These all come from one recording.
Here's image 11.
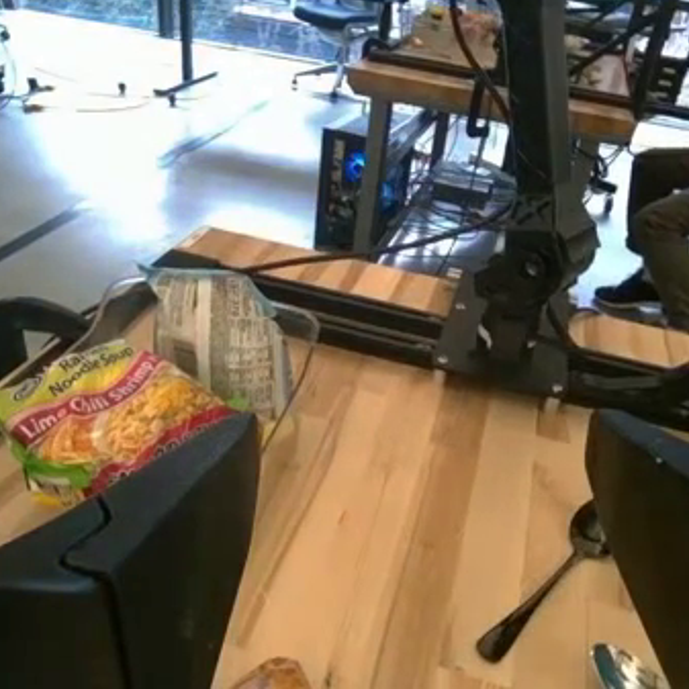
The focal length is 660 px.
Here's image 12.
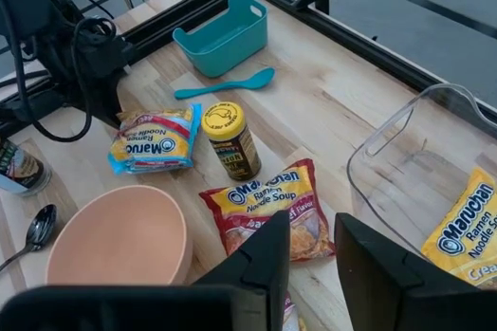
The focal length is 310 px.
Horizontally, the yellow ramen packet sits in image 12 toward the right.
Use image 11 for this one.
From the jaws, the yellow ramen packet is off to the left as seen in the photo.
